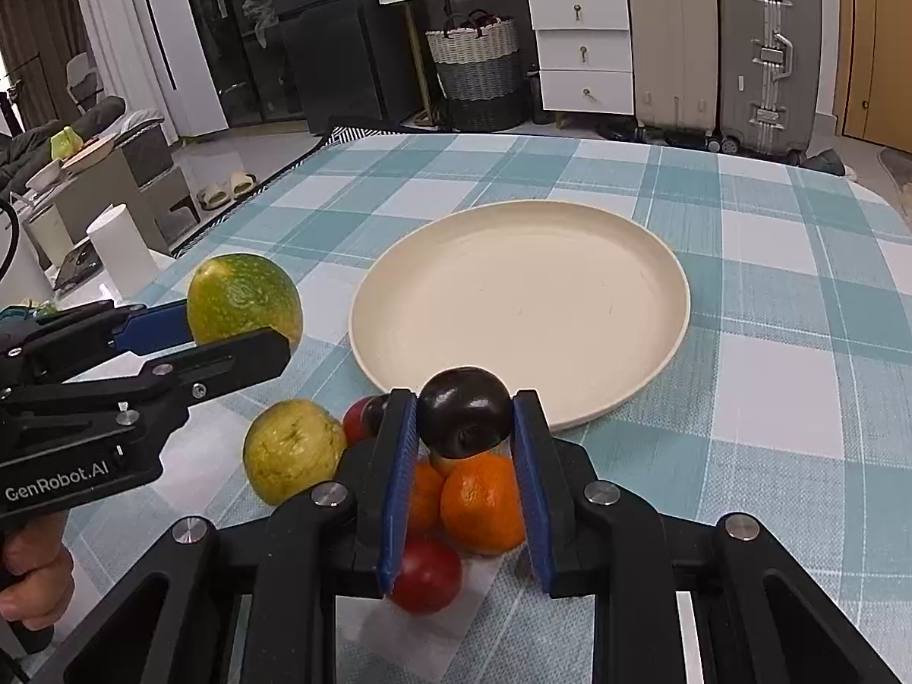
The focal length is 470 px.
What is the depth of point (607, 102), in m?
1.634
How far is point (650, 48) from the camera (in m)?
1.401
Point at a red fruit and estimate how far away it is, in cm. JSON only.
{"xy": [430, 575], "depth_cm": 15.5}
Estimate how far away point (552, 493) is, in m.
0.076
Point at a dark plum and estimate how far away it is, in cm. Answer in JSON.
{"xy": [465, 412], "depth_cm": 11.5}
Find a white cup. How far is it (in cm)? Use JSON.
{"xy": [122, 251], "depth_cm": 56.8}
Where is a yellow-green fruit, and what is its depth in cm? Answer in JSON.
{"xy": [293, 450], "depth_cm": 19.0}
